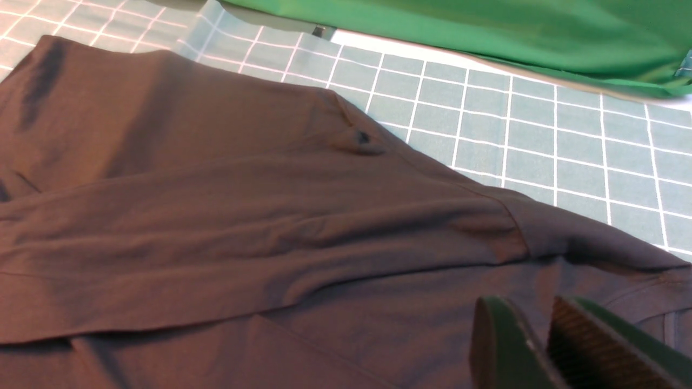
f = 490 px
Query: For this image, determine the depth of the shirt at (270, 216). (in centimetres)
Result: 42.4 centimetres.
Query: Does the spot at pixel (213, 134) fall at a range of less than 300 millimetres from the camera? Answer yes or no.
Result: No.
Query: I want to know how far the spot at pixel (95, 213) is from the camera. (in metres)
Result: 0.418 metres.
